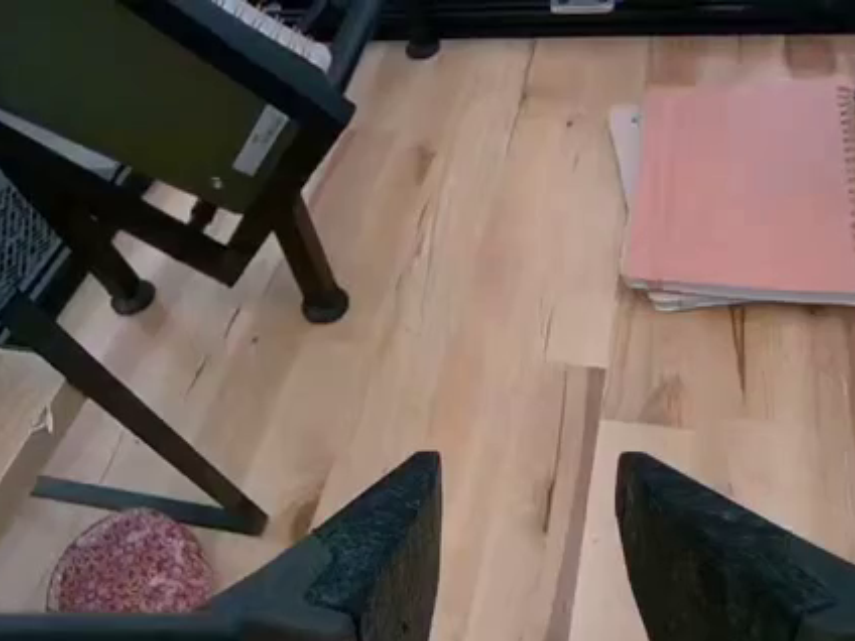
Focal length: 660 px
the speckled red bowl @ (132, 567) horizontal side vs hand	left
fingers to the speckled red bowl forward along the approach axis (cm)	13.5
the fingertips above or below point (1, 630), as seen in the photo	above
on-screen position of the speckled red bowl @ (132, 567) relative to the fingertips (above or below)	below
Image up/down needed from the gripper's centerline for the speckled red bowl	down
